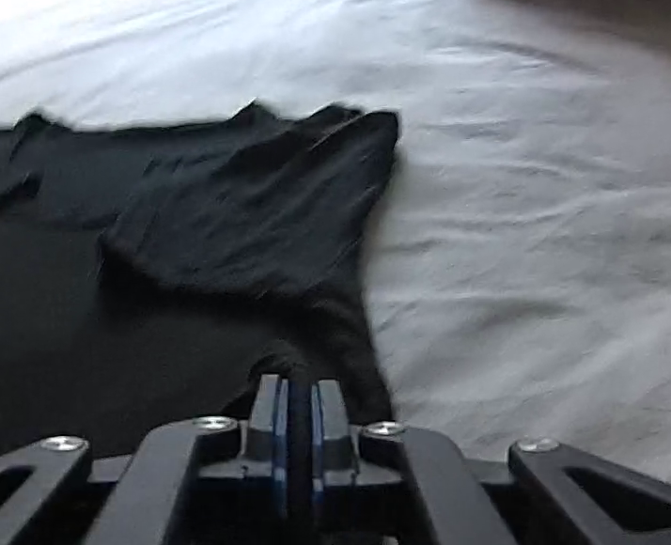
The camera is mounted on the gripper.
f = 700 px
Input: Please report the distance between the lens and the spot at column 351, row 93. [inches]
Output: roughly 19 inches
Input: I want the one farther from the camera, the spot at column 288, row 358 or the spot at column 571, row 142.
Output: the spot at column 571, row 142
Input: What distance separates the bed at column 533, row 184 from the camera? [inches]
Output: roughly 14 inches
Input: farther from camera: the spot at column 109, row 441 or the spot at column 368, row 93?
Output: the spot at column 368, row 93
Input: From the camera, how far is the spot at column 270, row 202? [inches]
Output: roughly 13 inches
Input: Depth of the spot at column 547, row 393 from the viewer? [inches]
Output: roughly 9 inches
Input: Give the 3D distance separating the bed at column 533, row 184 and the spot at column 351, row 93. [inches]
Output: roughly 7 inches
